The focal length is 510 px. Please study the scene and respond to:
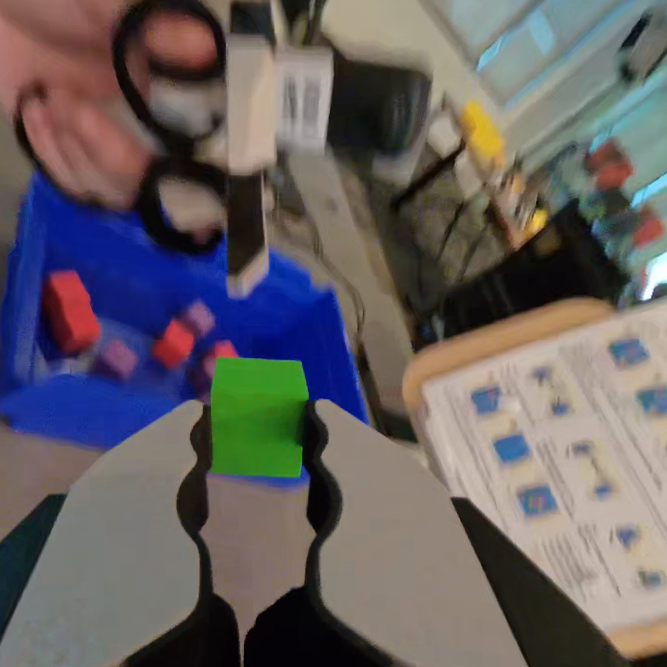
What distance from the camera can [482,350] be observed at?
0.59 meters

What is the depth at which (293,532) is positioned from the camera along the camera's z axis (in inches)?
18.02

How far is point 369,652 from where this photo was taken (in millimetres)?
61

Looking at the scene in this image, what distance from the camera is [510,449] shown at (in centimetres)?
53.8

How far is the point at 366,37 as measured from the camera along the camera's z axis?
5.50m

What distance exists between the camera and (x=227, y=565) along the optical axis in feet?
1.24

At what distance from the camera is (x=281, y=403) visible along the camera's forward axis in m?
0.13
